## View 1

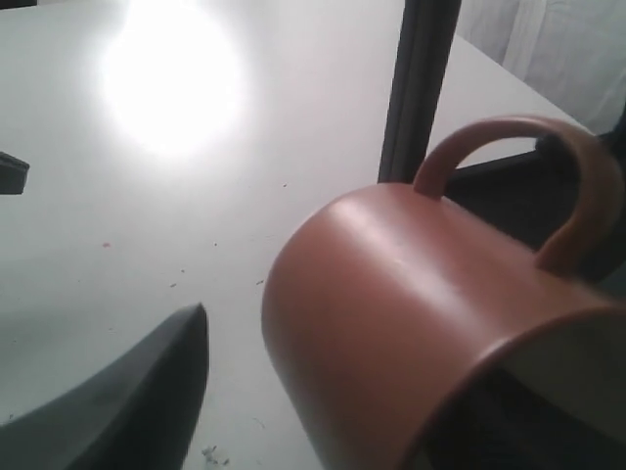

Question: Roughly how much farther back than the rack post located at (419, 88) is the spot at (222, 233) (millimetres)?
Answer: About 262 mm.

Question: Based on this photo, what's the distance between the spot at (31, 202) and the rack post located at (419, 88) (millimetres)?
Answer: About 448 mm.

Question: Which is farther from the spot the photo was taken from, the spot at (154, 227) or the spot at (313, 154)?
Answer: The spot at (313, 154).

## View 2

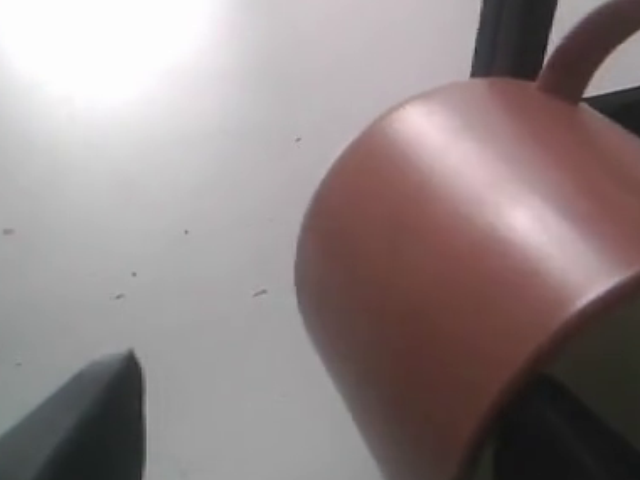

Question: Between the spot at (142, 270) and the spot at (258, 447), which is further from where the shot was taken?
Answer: The spot at (142, 270).

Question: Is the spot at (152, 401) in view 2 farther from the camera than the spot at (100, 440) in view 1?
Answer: Yes.

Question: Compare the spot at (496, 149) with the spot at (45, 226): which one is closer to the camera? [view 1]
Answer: The spot at (45, 226).

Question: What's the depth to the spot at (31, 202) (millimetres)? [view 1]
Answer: About 498 mm.

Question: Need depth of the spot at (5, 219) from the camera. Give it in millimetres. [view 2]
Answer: About 483 mm.

